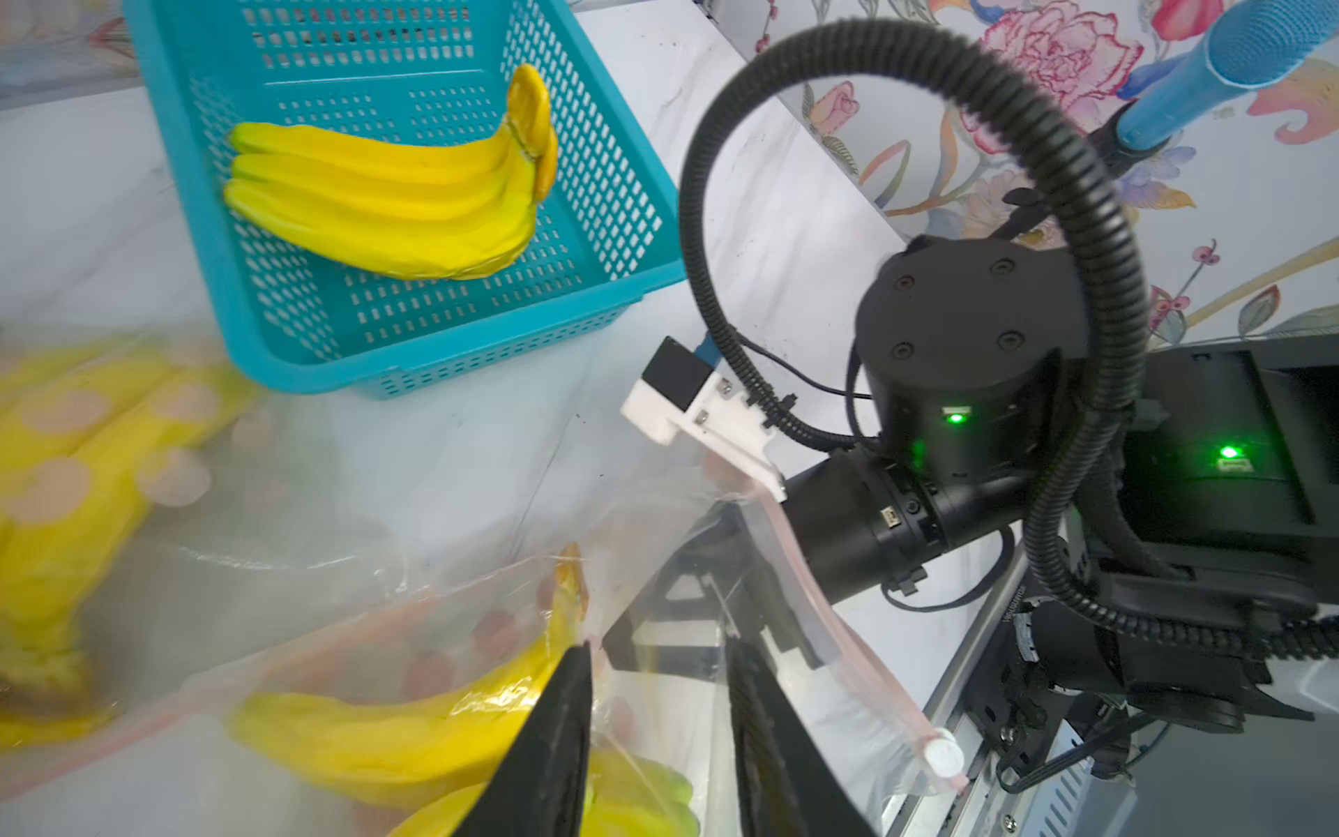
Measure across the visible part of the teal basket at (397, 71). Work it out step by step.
Actual size ≈ 26.4 cm
Edge pixels: (187, 220), (617, 91)
Size in pixels = √((617 − 187)² + (220 − 91)²) = 449 px
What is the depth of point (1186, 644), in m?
0.15
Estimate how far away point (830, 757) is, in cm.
17.9
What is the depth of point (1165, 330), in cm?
48.9
